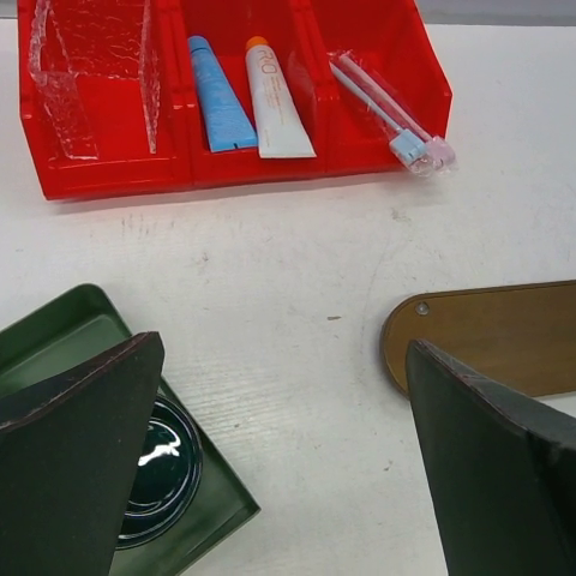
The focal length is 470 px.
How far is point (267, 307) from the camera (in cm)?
41.0
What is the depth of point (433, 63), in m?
0.440
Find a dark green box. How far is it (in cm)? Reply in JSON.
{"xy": [72, 324], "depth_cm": 36.8}
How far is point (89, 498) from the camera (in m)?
0.100
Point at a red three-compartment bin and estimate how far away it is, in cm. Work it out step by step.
Position in the image: (96, 180)
Edge pixels: (19, 100), (451, 100)
Apparent size = 451 - 19 = 432 px
True size ≈ 36.2 cm
Depth = focal length · true size / apparent size = 470 · 36.2 / 432 = 39.4 cm
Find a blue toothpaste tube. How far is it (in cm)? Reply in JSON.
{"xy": [219, 108], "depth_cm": 41.9}
